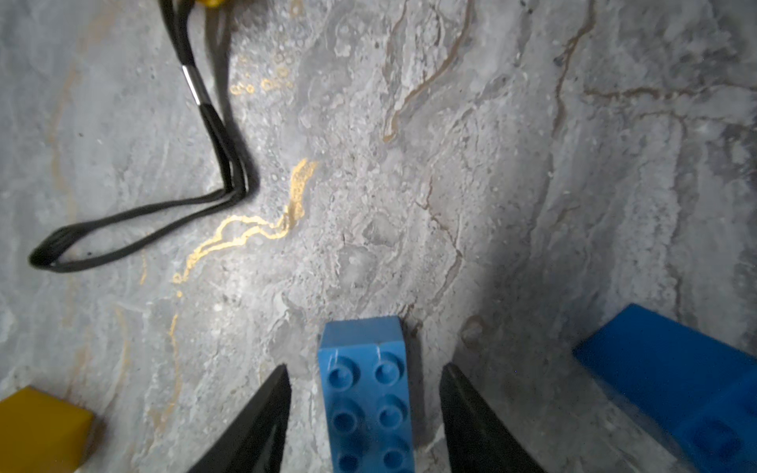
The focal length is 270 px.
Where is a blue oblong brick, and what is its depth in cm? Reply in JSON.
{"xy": [365, 409], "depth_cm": 9.8}
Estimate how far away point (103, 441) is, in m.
0.122
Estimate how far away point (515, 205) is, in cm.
10.6
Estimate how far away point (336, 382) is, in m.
0.095
